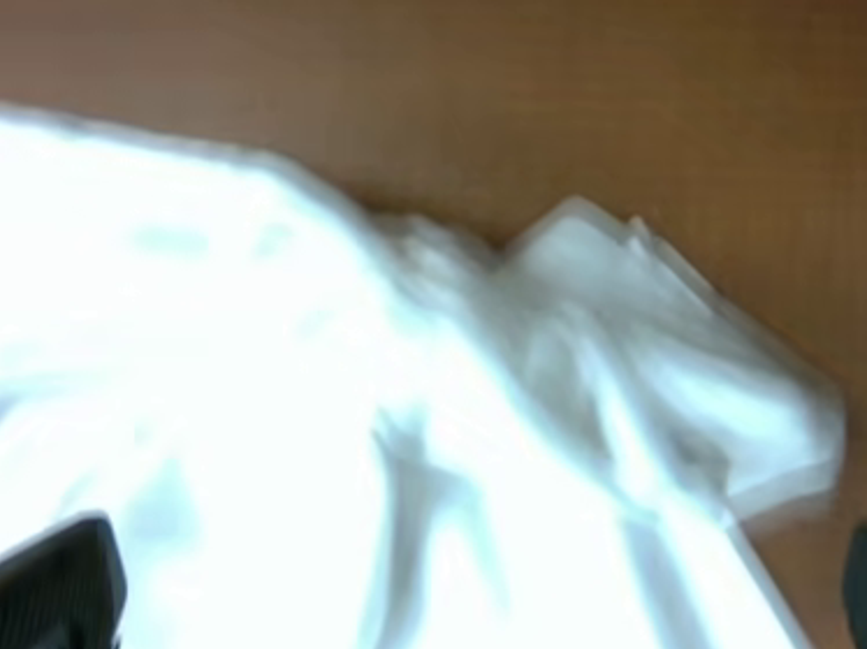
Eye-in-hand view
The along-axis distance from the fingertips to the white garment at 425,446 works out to 4.5 inches.
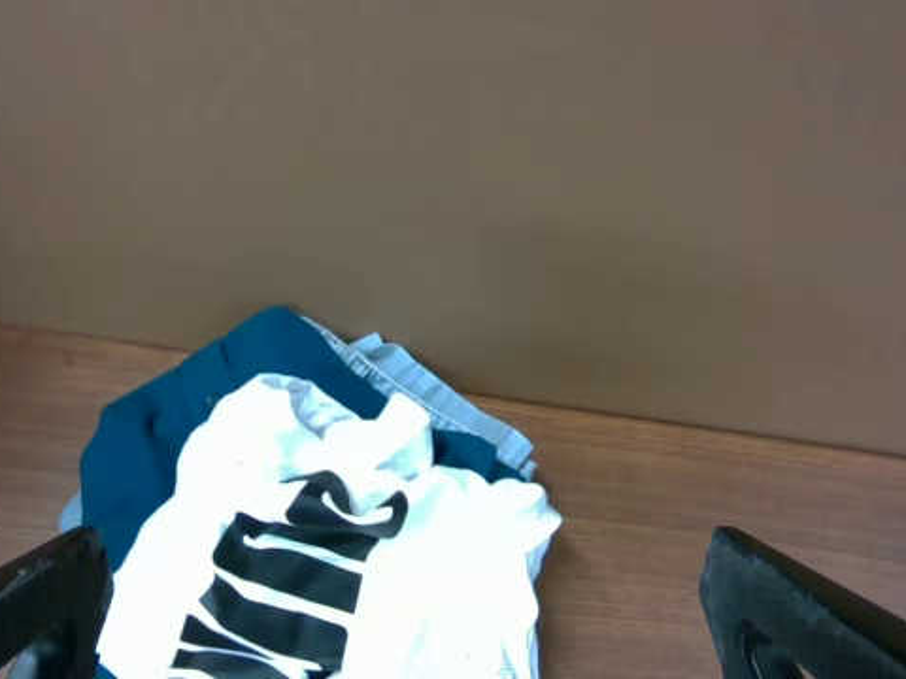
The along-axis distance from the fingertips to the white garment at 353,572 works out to 6.8 inches.
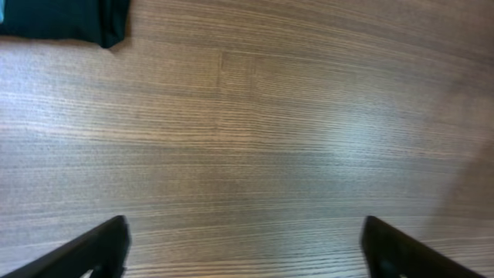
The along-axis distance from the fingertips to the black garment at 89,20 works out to 5.8 inches.
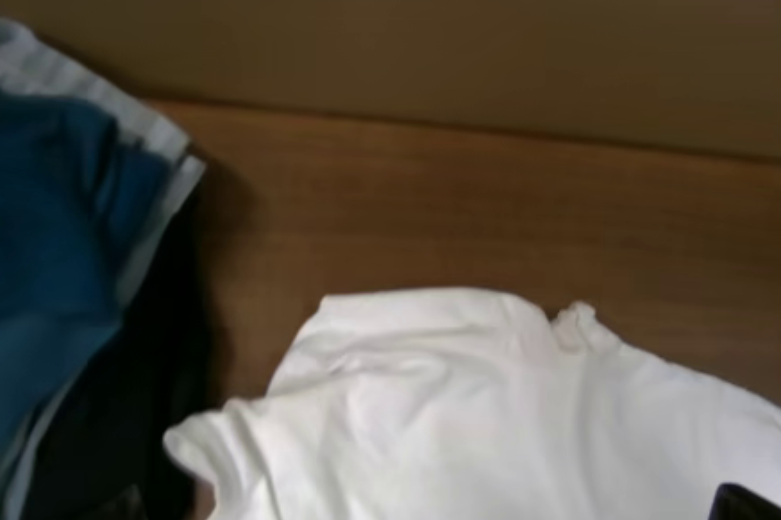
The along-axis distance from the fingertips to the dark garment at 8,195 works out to 7.9 inches.
